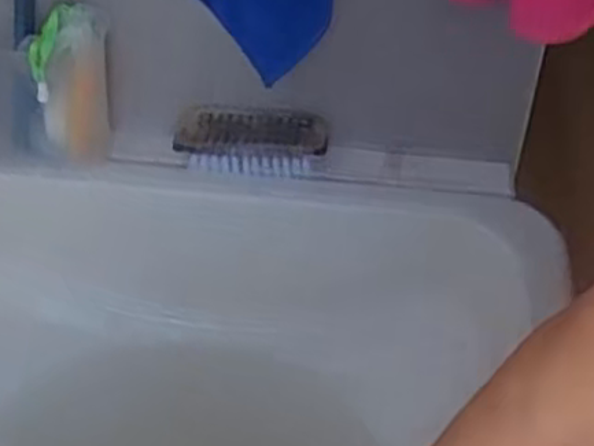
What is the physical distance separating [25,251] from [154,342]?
0.457ft

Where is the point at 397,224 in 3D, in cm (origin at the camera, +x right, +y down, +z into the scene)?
(8.1, 0.1, 78.5)

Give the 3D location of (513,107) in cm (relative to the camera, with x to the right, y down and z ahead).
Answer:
(19.2, -10.2, 86.5)

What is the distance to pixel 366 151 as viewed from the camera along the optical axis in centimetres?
84.0

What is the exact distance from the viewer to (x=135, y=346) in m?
0.858

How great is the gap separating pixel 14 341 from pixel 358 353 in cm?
30.5

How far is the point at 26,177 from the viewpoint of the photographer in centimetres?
78.7

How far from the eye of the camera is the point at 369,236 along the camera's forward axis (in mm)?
795

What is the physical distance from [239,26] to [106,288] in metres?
0.255

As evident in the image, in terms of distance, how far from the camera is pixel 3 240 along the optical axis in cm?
80.8

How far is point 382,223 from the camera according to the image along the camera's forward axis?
0.786 metres

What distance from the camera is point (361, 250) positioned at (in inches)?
31.65

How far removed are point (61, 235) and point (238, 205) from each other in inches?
6.09

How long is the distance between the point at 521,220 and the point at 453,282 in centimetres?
7.7

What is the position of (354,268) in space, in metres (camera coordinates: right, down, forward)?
(0.049, 0.039, 0.814)

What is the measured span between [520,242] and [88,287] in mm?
368

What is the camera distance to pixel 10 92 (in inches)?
30.49

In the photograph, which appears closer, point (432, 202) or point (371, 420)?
point (432, 202)

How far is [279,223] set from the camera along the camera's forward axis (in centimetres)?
79.8
